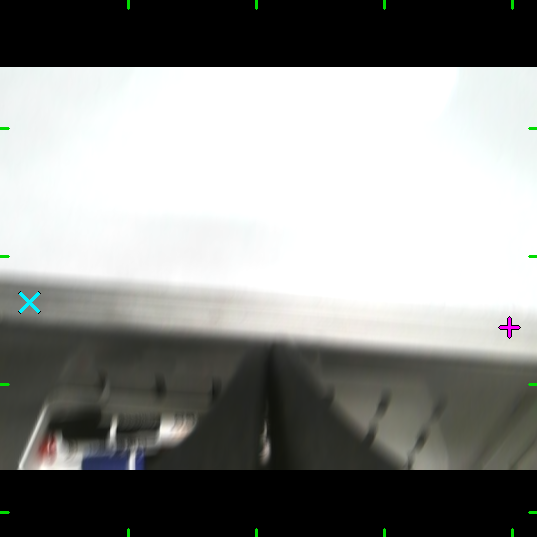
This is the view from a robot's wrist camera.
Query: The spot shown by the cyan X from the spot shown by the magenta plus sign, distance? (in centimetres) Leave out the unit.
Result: 22.2
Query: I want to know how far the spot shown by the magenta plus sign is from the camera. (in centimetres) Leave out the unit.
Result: 19.9
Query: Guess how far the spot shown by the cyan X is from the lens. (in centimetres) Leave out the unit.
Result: 18.4
